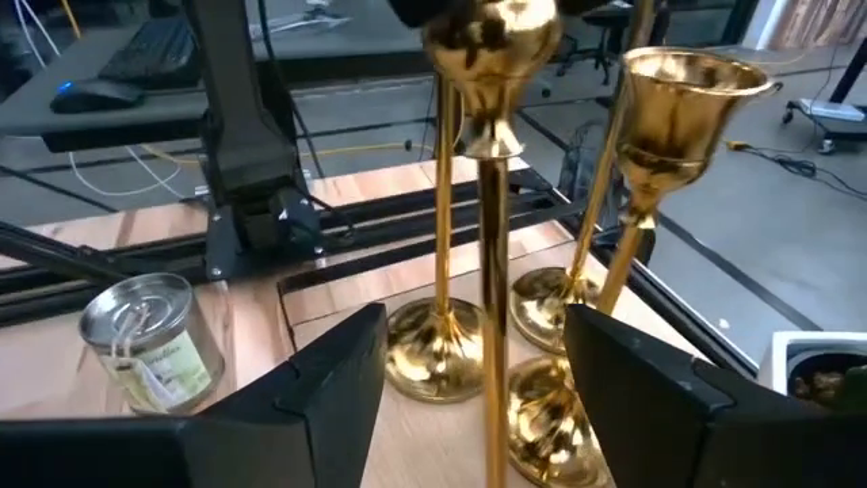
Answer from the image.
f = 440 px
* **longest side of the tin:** 11.4 cm
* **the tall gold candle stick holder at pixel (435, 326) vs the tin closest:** The tall gold candle stick holder
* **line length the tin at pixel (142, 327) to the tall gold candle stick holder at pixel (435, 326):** 23.2 cm
